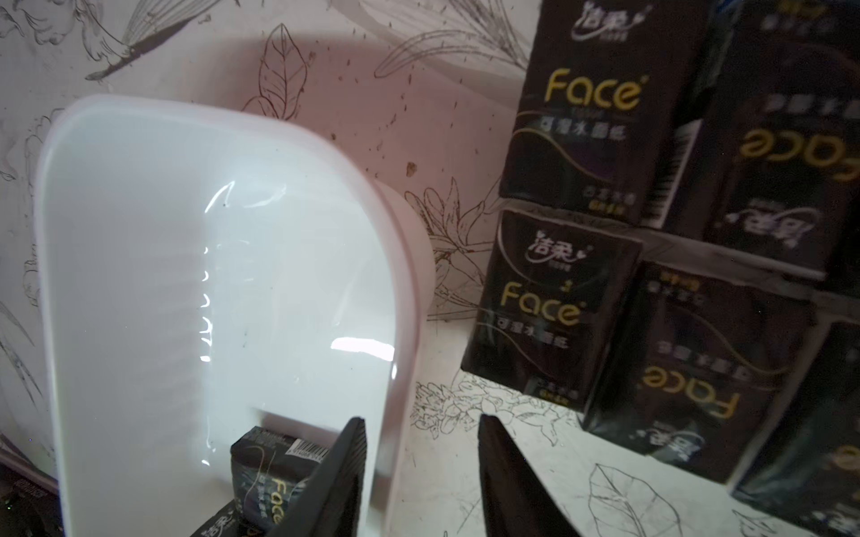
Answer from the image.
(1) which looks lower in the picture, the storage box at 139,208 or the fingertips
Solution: The fingertips are lower in the picture.
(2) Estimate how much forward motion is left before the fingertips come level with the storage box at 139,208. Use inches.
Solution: That'd be 3.2 inches.
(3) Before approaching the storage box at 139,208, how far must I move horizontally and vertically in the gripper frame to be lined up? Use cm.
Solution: Move the gripper 14.1 centimeters to the left and 4.4 centimeters up.
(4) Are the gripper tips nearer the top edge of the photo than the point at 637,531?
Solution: Yes.
